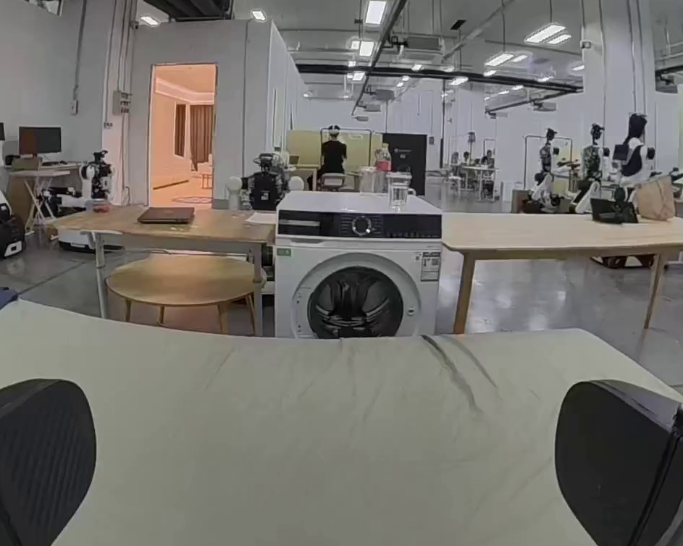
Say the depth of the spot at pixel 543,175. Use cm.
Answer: 585.9
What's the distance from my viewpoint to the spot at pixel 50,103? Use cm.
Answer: 452.5
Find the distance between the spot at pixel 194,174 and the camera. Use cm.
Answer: 656.8
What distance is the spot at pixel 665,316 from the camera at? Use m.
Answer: 2.399
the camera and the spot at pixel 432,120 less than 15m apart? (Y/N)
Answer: Y
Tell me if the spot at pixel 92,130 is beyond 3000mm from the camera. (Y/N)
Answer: Y
